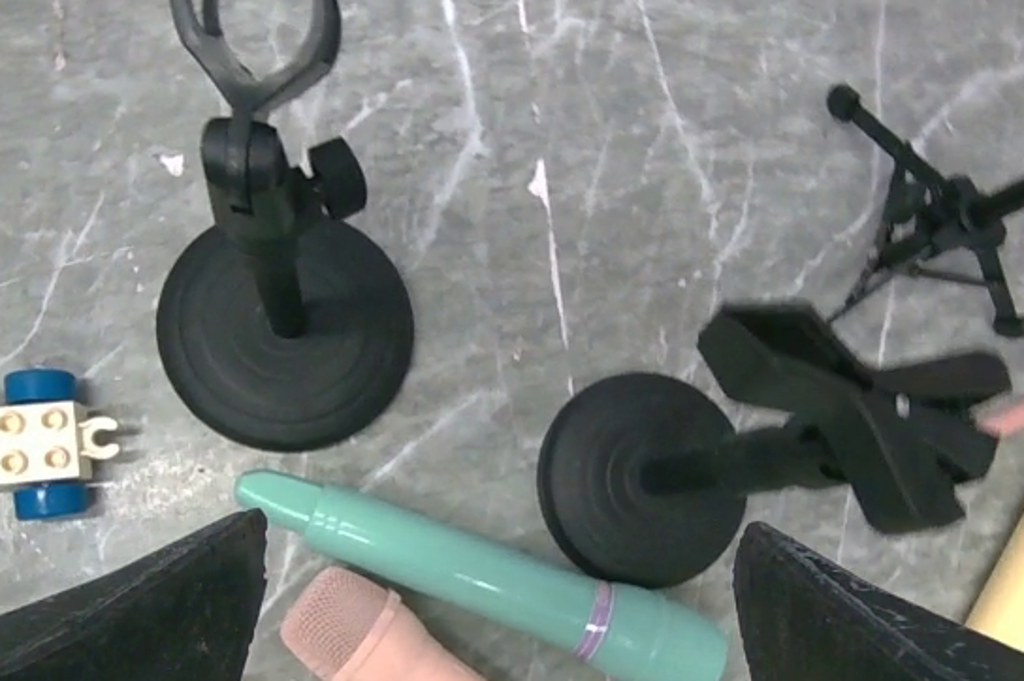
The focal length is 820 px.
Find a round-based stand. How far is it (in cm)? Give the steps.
Position in the image: (285, 394)
Edge pixels: (159, 346), (413, 329)
Size in pixels = sqrt((413 - 159)**2 + (346 - 329)**2) = 255 px
Physical size ~ 11.3 cm
Depth = focal length * physical size / size in pixels = 820 * 11.3 / 255 = 36.3 cm
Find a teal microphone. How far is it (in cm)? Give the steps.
Position in the image: (624, 629)
Edge pixels: (236, 490), (724, 667)
Size in pixels = sqrt((724 - 236)**2 + (667 - 490)**2) = 519 px
Physical size ~ 23.4 cm
Depth = focal length * physical size / size in pixels = 820 * 23.4 / 519 = 37.0 cm
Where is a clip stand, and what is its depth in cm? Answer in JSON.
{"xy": [652, 475], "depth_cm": 39.1}
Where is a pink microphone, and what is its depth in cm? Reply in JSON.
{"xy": [358, 638], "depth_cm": 33.3}
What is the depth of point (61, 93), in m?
0.372
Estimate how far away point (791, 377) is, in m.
0.204
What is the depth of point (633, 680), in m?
0.373
